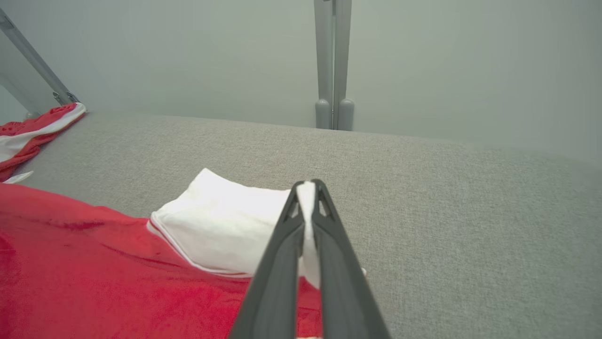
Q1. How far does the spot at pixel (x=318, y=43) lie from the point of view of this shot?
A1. 0.527 meters

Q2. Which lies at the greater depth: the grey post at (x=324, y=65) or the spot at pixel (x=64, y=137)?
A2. the grey post at (x=324, y=65)

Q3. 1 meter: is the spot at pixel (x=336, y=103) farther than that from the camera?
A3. no

